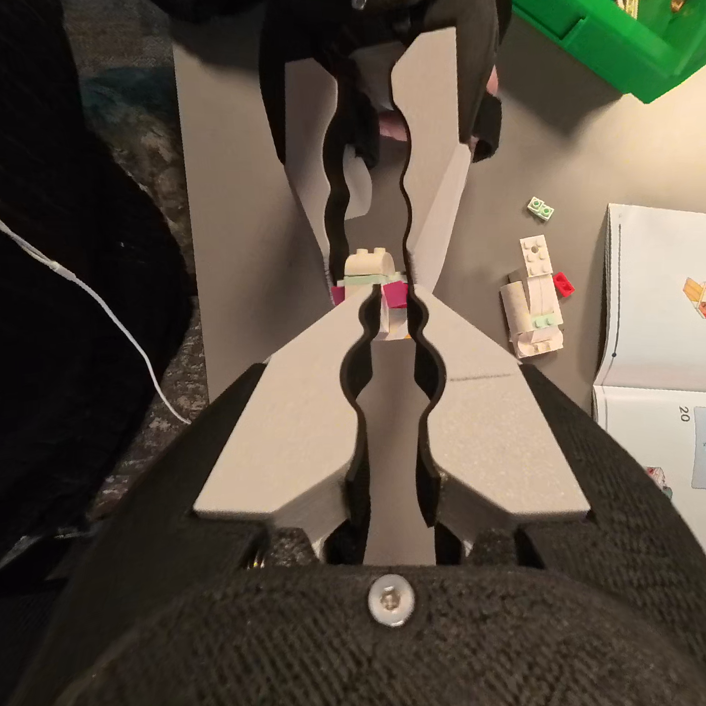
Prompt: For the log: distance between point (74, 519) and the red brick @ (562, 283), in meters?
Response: 0.433 m

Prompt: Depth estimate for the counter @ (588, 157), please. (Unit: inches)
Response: 9.6 in

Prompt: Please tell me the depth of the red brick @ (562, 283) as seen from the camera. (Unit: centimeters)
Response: 24.8 cm

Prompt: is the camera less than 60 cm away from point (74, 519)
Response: yes

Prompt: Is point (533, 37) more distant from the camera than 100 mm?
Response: yes

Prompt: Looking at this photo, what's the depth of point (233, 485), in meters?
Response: 0.073 m

